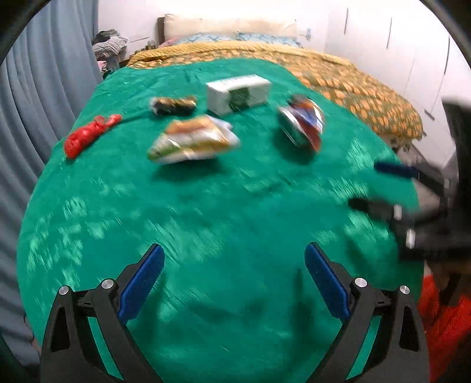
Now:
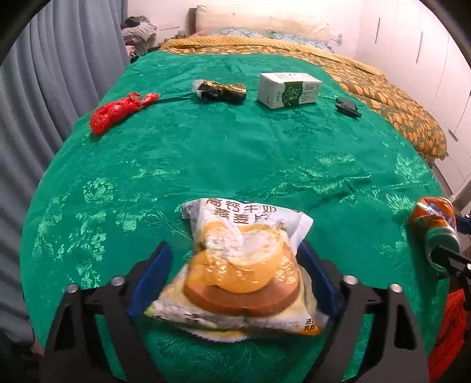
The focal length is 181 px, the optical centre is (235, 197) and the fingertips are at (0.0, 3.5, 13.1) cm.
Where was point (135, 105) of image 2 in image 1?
[101, 128]
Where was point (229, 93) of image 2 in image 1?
[180, 107]
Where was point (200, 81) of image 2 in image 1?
[155, 99]
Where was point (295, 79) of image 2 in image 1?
[240, 84]
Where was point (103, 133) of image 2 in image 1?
[76, 156]
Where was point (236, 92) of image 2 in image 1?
[186, 106]
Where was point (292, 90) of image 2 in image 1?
[238, 95]
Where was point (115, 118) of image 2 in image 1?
[85, 142]
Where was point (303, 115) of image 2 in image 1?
[250, 118]
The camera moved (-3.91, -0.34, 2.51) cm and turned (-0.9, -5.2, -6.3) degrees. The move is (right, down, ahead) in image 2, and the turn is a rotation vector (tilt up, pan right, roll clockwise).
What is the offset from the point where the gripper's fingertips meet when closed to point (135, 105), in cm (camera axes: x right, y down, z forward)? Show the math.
In image 1: (101, 128)
Lens distortion: too large to triangulate
Depth by eye ≈ 23.0 cm
Right of the camera ≈ -15.9 cm
Down from the camera ≈ -14.8 cm
Offset = (right, down, depth) - fingertips = (-15.9, -14.8, 23.0) - (0.0, 3.5, 13.1) = (-15.9, -18.3, 9.9) cm
Between the fingers? no
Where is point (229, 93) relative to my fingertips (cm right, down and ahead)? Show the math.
In image 1: (180, 107)
Lens distortion: too large to triangulate
Depth by eye ≈ 23.9 cm
Right of the camera ≈ -0.8 cm
Down from the camera ≈ -15.6 cm
Offset = (right, down, depth) - fingertips = (-0.8, -15.6, 23.9) - (0.0, 3.5, 13.1) = (-0.8, -19.1, 10.8) cm
Between the fingers? no
